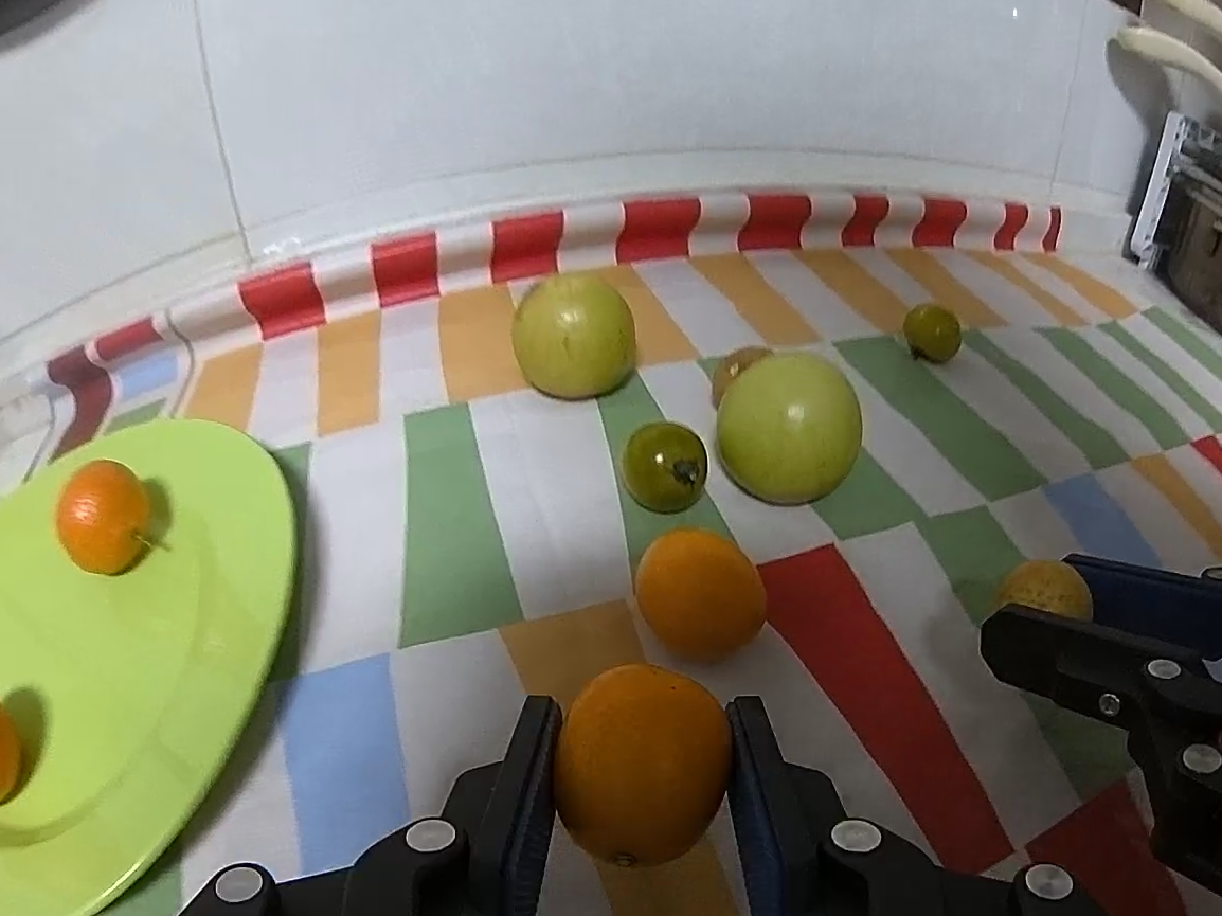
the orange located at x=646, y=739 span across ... 0.028 m
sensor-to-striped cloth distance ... 0.205 m
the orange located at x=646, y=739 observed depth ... 0.099 m
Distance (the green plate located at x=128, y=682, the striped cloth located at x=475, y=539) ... 0.129 m
